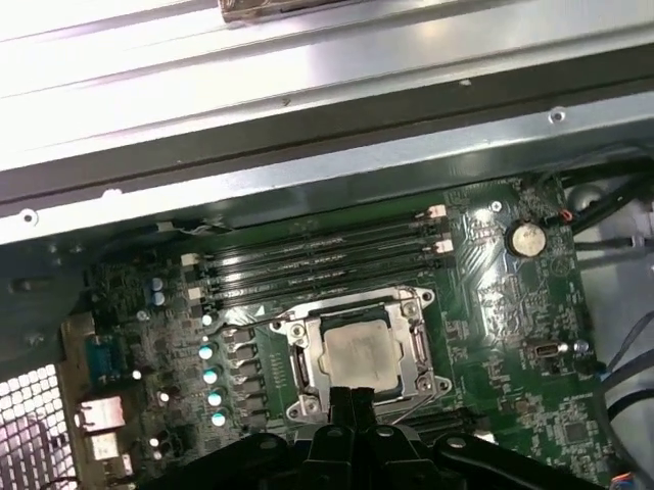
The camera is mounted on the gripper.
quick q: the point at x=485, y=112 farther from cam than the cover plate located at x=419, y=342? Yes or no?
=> No
